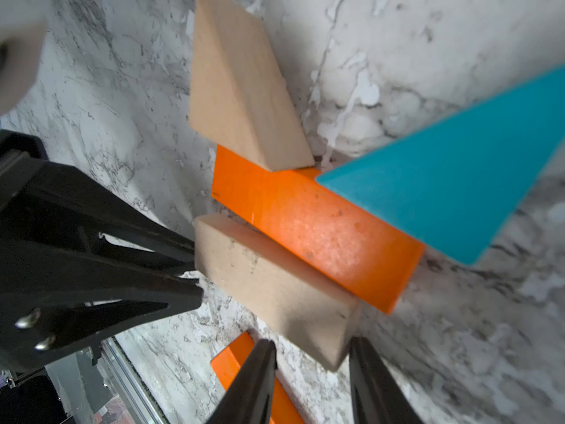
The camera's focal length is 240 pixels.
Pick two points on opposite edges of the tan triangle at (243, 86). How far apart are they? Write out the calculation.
Real span ~ 3.5 cm
Edges: (190, 107), (280, 73)
Apparent span = sqrt((280 - 190)**2 + (107 - 73)**2) = 96 px
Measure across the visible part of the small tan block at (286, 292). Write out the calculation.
Real span ~ 7.7 cm
Edges: (195, 225), (349, 338)
Apparent span = sqrt((349 - 195)**2 + (338 - 225)**2) = 191 px
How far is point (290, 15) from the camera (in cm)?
8.9
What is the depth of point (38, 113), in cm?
26.5
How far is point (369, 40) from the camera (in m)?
0.077
